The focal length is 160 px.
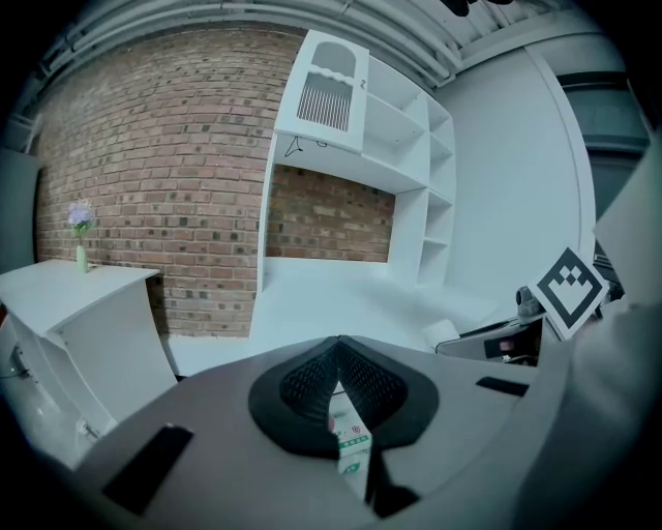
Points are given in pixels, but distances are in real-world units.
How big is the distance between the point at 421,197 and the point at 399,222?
0.601 feet

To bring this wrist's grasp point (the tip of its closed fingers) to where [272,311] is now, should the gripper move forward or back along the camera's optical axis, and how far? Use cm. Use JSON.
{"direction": "forward", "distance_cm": 24.5}

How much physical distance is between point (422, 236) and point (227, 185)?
3.080 ft

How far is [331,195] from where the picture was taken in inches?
30.62

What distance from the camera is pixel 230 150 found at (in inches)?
21.49

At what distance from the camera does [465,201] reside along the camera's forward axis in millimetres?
861

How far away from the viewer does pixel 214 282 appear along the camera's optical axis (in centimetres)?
64.2

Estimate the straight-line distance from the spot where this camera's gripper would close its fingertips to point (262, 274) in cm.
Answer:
41.1

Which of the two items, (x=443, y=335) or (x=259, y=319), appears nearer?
(x=443, y=335)

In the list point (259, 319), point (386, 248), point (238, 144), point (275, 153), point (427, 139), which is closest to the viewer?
point (259, 319)

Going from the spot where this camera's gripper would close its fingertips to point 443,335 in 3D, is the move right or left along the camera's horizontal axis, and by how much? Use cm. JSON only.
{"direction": "right", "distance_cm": 12.6}

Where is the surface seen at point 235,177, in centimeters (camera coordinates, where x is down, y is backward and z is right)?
(-39.1, -58.8, -44.3)

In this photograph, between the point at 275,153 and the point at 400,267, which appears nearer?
the point at 275,153

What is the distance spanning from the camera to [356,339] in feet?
0.33

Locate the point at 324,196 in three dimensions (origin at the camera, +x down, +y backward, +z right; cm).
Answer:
(-34.7, -76.4, -4.6)

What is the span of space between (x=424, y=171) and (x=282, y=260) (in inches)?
31.89

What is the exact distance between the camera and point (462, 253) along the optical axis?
915 millimetres

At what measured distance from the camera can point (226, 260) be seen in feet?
2.13

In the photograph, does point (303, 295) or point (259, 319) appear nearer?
point (259, 319)

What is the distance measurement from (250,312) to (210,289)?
0.762ft

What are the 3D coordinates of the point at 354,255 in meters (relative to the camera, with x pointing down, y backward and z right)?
(-0.049, -0.906, 0.123)

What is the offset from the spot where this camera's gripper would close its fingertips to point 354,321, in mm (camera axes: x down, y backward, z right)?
(85, -247, 42)

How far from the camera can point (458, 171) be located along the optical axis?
84.8 cm

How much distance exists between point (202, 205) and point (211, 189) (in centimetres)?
8.1

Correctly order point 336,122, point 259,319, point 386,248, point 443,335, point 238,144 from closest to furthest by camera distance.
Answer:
1. point 443,335
2. point 259,319
3. point 336,122
4. point 238,144
5. point 386,248

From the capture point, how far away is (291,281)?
0.61 meters

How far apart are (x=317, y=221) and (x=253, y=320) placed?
23.28 inches
